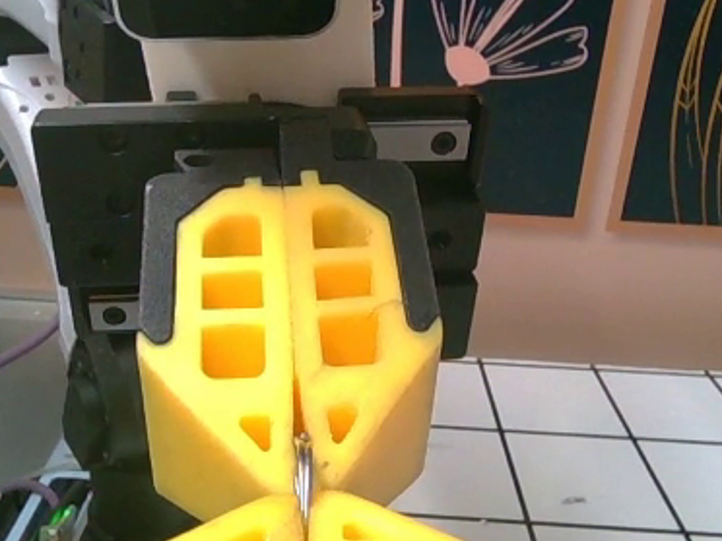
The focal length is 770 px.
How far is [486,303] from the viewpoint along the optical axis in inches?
29.72

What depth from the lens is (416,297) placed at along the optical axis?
0.132 m

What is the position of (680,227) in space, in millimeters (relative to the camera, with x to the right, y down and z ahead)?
(292, -40, 733)

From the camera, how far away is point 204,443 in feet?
0.378

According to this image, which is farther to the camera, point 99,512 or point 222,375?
point 99,512

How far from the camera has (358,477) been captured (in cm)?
11.5

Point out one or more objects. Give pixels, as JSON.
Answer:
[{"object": "keyring", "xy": [303, 472]}]

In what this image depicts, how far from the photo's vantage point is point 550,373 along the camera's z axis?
0.685 metres

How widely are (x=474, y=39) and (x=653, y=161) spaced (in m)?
0.197

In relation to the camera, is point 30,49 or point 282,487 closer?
point 282,487

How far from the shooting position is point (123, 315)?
187 millimetres

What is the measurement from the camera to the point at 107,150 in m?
0.155

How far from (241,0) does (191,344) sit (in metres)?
0.064

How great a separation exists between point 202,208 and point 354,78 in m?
0.059

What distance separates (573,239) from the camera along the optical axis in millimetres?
734

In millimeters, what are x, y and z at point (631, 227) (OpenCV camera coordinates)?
(248, -40, 732)

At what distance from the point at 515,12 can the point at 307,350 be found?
1.952ft

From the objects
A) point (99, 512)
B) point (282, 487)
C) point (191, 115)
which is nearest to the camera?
point (282, 487)
